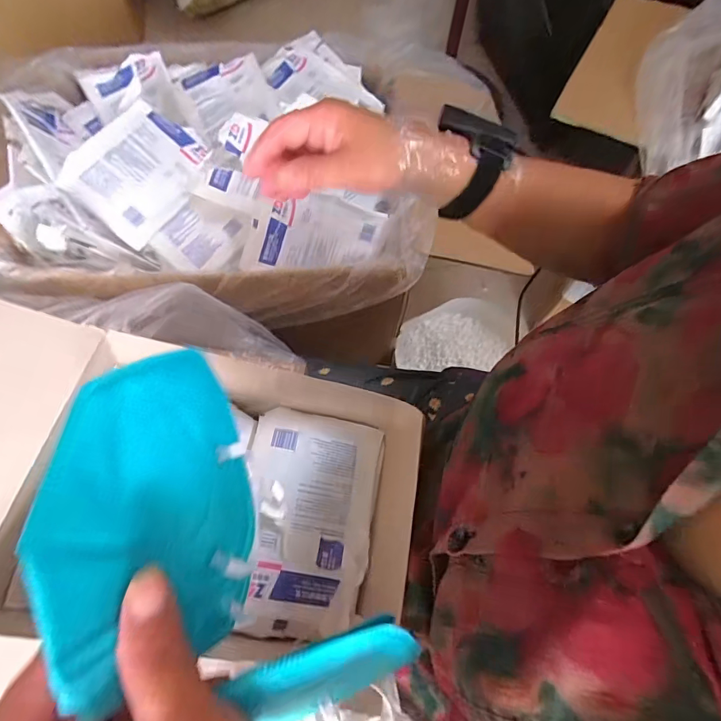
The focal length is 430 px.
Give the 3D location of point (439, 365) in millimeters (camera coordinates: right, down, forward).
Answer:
(159, 10, 865)

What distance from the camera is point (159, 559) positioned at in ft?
0.591

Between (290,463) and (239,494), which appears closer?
(239,494)

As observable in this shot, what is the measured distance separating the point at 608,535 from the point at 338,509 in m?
0.275

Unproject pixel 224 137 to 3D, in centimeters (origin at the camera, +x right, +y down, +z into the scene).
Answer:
(-18.4, -30.2, 57.9)

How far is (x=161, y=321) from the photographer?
19.86 inches

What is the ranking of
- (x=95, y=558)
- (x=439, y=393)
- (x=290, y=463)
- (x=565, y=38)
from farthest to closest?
(x=565, y=38), (x=439, y=393), (x=290, y=463), (x=95, y=558)

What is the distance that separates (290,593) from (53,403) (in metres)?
0.240

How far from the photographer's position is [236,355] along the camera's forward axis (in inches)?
20.74

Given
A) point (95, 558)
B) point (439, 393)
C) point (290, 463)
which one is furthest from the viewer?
point (439, 393)

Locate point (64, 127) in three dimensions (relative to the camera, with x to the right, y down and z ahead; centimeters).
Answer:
(-46.6, -36.5, 67.3)

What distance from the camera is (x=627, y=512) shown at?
16.6 centimetres

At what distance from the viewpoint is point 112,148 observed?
549mm

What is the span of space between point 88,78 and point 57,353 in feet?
2.021

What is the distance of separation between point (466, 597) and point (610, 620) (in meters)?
0.074

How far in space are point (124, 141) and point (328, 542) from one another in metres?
0.554

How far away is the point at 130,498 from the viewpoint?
0.175m

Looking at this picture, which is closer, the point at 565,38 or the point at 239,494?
the point at 239,494

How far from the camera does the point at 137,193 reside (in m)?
0.559

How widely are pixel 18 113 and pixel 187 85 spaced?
221 millimetres

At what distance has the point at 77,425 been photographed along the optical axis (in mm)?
168

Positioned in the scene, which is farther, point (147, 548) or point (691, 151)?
point (691, 151)

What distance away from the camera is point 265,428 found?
1.377ft
